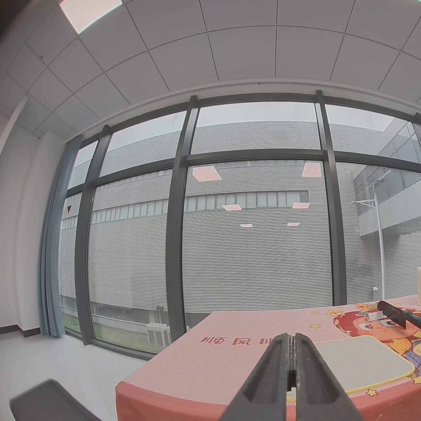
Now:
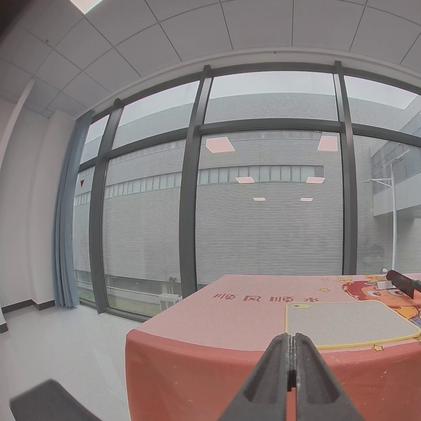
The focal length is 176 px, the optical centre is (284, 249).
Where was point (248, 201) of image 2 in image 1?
[236, 228]
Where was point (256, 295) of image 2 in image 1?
[246, 338]
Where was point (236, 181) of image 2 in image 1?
[223, 208]
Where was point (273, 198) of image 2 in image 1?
[260, 225]
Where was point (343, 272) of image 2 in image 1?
[334, 296]
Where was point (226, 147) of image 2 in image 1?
[213, 176]
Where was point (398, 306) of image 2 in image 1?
[390, 339]
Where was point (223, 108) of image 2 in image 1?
[209, 138]
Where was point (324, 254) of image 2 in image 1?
[313, 278]
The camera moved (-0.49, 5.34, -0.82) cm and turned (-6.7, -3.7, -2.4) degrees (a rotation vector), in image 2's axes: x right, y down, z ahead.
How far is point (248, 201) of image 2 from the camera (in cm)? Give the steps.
Same point in image 1: (236, 228)
Lens distortion: small
Corrected for the turn = (236, 228) rotated by (6.7, 3.7, 2.4) degrees = (248, 205)
Disparity in y = 205 − 201 = 4 px, too small to triangulate
Depth by eye ≈ 152.1 cm
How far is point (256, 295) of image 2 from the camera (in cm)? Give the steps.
Same point in image 1: (246, 338)
Lens distortion: too large to triangulate
Depth by eye ≈ 52.3 cm
